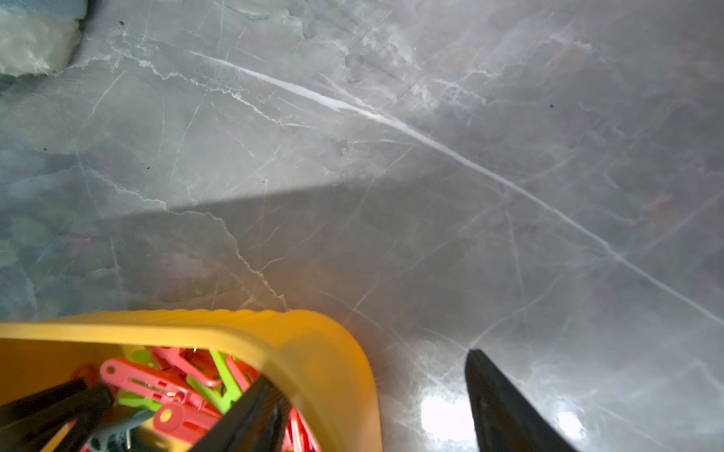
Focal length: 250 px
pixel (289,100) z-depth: 15.4 cm
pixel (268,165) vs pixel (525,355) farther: pixel (268,165)
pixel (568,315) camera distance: 11.3 cm
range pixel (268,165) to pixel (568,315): 17.2 cm
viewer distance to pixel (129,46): 19.0 cm
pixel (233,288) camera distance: 15.7 cm
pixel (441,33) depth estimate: 13.3 cm
